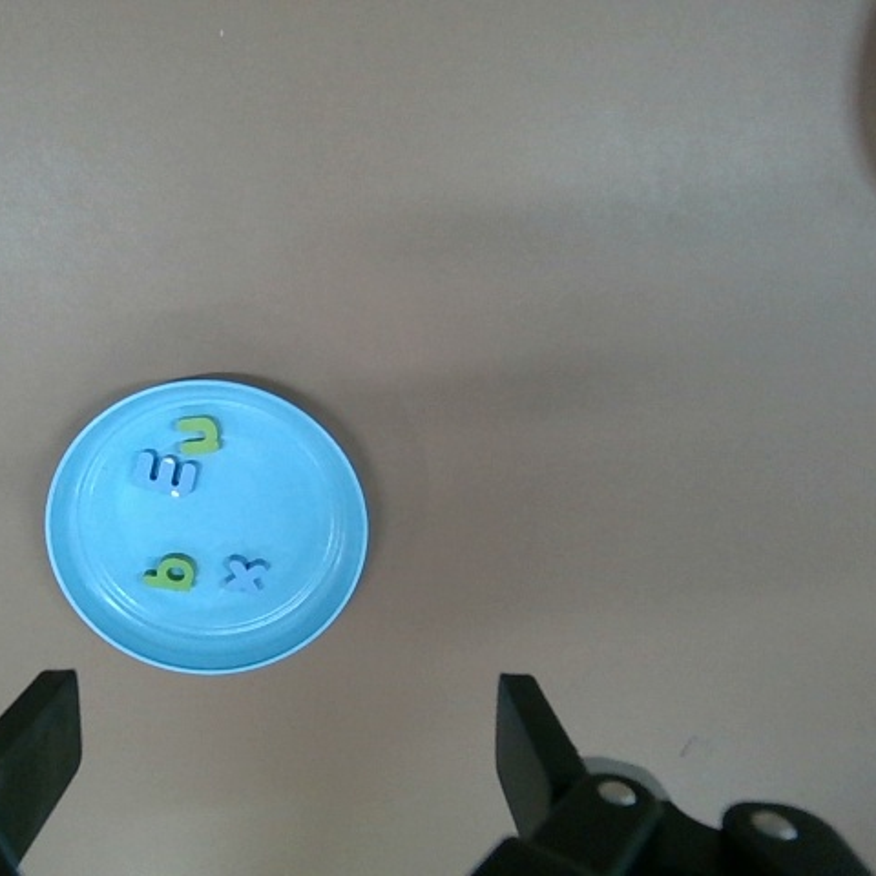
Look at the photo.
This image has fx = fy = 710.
Quick sanity check: is the blue plate at (291,604) closer than 600 mm to the end effector tips? Return a boolean.
Answer:
True
